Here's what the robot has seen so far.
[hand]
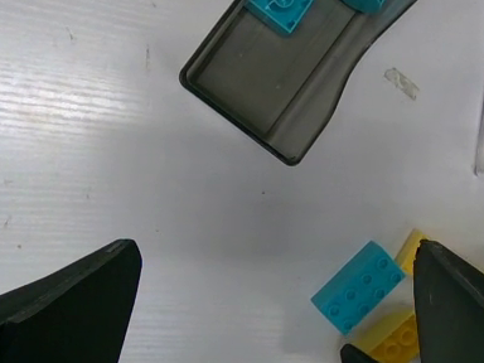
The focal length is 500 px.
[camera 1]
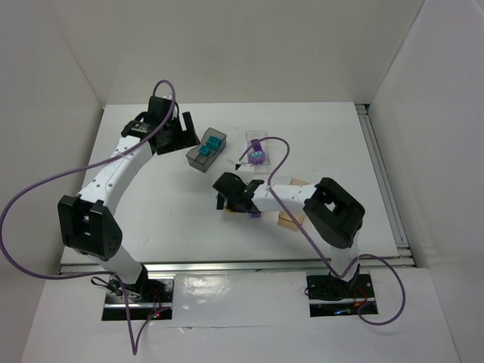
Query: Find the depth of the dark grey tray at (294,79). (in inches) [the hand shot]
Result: 13.1
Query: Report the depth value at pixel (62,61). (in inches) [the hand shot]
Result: 12.0
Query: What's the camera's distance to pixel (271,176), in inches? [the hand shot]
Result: 13.4
